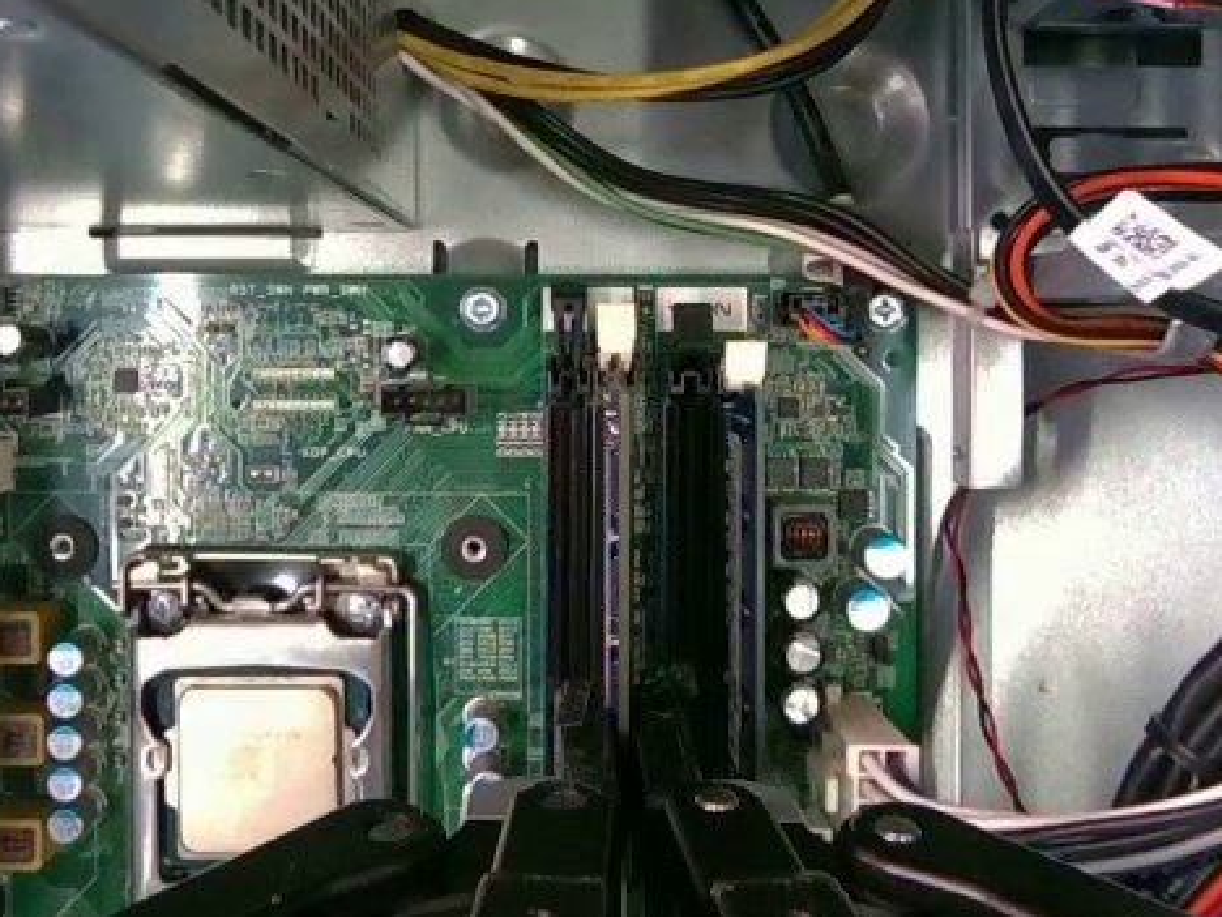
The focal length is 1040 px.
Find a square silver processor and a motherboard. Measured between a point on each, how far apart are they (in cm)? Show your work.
Square silver processor: at (259, 745), depth ≈ 18.1 cm
Motherboard: at (126, 576), depth ≈ 18.3 cm
Gap in the image plane ≈ 3.8 cm
Depth gap = 18.3 − 18.1 = 0.2 cm
Distance = √(gap in the image plane² + depth gap²) = √(3.8² + 0.2²) = 3.8 cm
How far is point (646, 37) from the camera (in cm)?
19.7
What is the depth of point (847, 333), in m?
0.184
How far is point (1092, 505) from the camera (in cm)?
20.1
